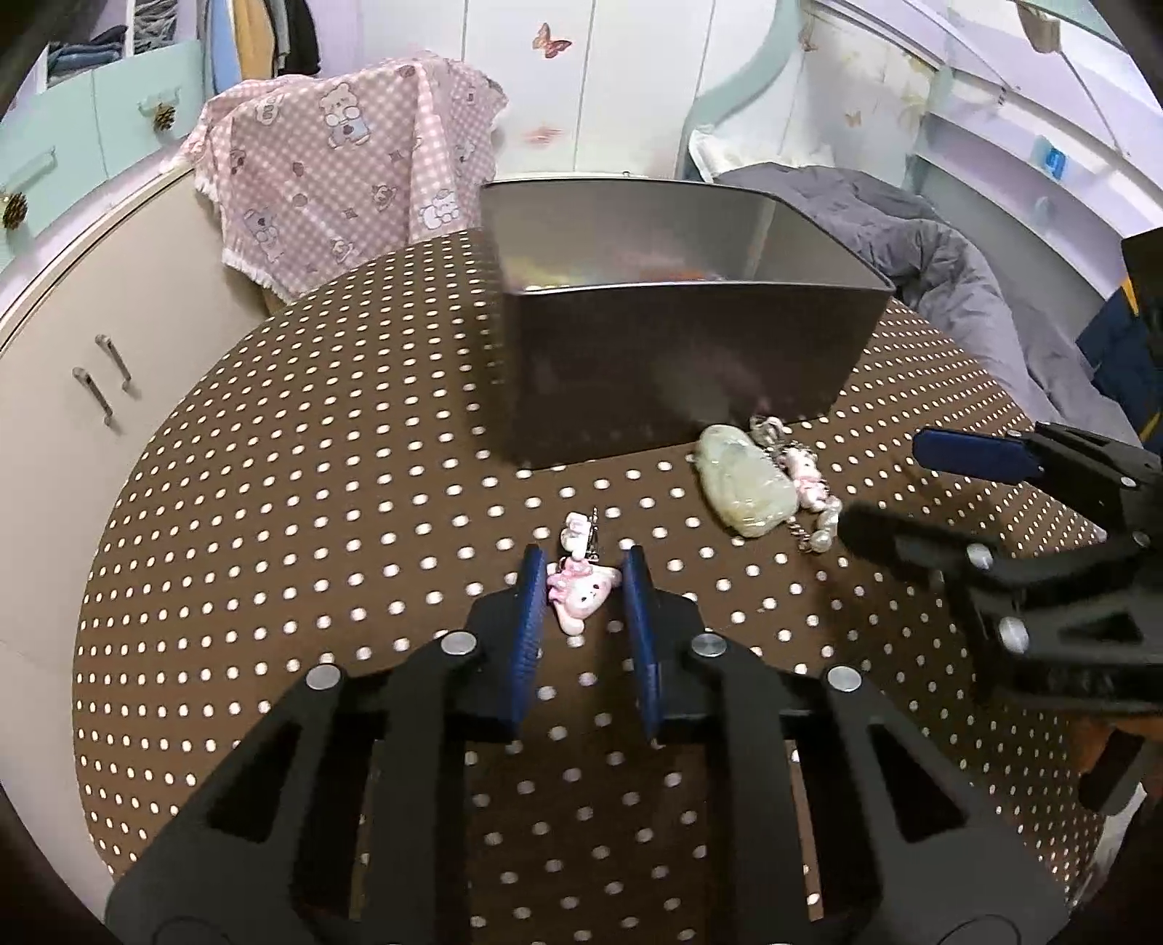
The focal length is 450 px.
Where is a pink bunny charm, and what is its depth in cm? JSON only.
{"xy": [579, 589], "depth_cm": 12.0}
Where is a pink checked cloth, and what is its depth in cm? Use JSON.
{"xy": [325, 175], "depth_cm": 61.9}
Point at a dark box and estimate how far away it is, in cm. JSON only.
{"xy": [660, 310], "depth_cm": 11.4}
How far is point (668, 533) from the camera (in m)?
0.139
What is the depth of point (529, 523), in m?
0.139
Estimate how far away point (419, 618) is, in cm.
11.5
